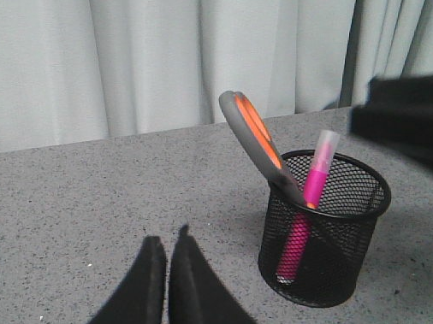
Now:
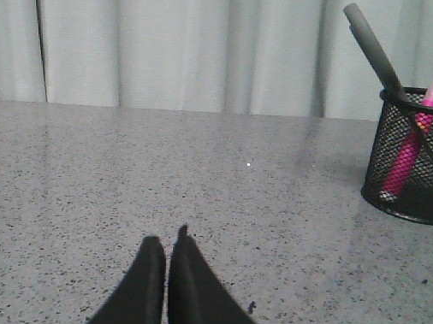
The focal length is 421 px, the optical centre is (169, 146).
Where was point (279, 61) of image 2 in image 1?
[160, 75]
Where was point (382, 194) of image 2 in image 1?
[278, 276]
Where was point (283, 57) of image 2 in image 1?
[164, 71]
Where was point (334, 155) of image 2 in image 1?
[227, 196]
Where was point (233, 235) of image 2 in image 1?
out of view
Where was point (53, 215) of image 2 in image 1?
out of view
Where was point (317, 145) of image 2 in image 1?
[210, 182]
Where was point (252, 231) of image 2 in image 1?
out of view
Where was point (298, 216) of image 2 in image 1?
out of view
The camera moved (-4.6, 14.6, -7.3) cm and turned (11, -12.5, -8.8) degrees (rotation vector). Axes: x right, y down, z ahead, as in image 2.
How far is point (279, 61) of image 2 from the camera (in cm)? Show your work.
In image 1: (160, 75)
Lens distortion: small
With the camera's turn undone = (160, 75) rotated by (-11, 12.5, 8.8) degrees = (257, 162)
Shift in y = 162 - 61 = 101 px
Pixels from centre = 162 - 146 = 16 px
Depth = (focal length * move down - pixels from centre * move ahead) / shift = (421 * 14.6 - 16 * (-7.3)) / 101 = (6146.6 - (-116.8)) / 101 = 6263.4 / 101 = 62.0 cm
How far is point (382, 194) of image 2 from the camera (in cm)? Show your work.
In image 1: (278, 276)
Lens distortion: small
With the camera's turn undone = (278, 276) rotated by (-11, 12.5, 8.8) degrees = (366, 414)
Shift in y = 414 - 194 = 220 px
Pixels from centre = 414 - 146 = 268 px
Depth = (focal length * move down - pixels from centre * move ahead) / shift = (421 * 14.6 - 268 * (-7.3)) / 220 = (6146.6 - (-1956.4)) / 220 = 8103 / 220 = 36.8 cm
